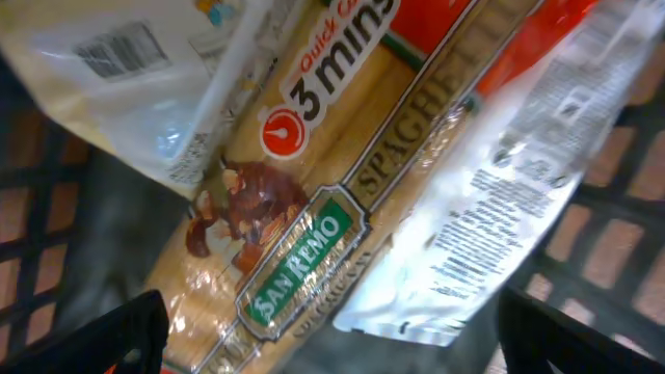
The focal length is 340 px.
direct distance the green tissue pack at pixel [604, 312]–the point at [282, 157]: green tissue pack not found
barcode position in the image: [123, 49]
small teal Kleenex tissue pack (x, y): not found
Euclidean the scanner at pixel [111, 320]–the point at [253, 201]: no scanner in view
spaghetti pack pixel: [311, 208]
